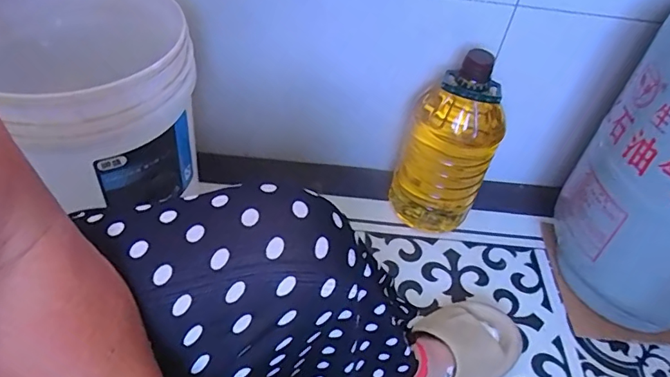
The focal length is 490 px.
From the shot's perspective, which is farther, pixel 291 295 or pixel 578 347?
pixel 578 347

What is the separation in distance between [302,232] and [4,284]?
7.28 inches

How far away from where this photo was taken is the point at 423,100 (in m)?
0.872

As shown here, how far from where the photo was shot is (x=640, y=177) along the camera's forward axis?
61.0 centimetres

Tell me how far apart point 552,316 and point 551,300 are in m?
0.030

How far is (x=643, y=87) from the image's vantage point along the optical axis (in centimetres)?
60.6

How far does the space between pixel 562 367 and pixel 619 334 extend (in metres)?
0.123

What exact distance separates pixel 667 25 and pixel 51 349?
724 millimetres

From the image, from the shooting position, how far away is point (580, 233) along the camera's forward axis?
0.744 m

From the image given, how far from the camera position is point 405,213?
0.929 m

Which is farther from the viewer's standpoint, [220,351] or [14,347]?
[220,351]

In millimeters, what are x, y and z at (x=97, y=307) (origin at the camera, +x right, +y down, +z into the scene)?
(-148, 74, 312)

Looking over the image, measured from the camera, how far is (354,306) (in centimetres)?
42.6

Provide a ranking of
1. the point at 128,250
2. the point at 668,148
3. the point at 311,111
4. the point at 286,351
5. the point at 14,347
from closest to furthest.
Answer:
the point at 14,347 → the point at 128,250 → the point at 286,351 → the point at 668,148 → the point at 311,111

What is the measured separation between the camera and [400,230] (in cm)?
91.0

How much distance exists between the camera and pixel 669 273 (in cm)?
64.9

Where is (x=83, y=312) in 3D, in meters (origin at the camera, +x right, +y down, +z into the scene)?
(-0.154, 0.076, 0.308)

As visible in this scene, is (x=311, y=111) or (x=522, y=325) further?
(x=311, y=111)

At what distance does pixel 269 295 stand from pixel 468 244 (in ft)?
2.027

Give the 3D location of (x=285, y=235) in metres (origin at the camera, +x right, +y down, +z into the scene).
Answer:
(-0.036, 0.033, 0.358)

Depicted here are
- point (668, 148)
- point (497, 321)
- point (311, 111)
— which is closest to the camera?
point (668, 148)

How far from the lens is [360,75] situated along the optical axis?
3.026 feet

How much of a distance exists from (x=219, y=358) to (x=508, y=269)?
0.636m
